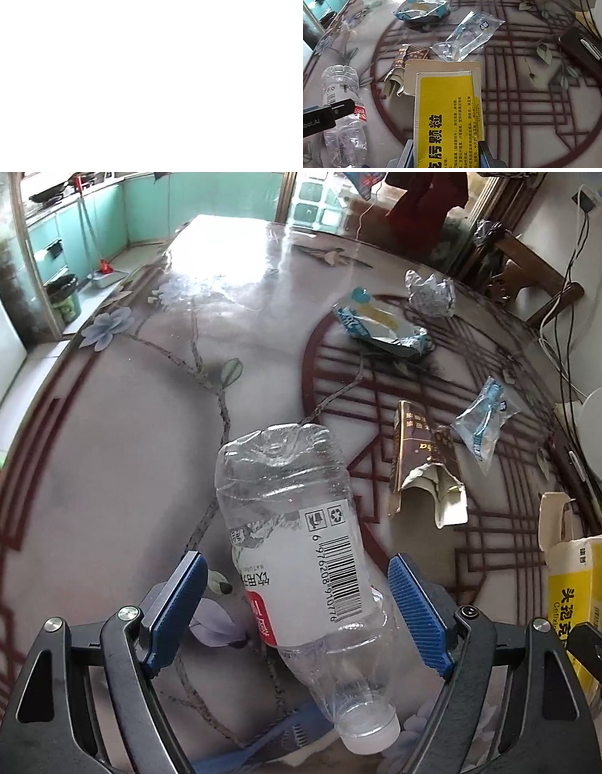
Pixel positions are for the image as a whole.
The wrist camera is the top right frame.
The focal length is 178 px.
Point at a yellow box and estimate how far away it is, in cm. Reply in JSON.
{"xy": [450, 149], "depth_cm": 10.2}
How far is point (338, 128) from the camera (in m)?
0.195
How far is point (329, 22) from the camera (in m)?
1.500
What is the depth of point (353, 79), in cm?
22.7
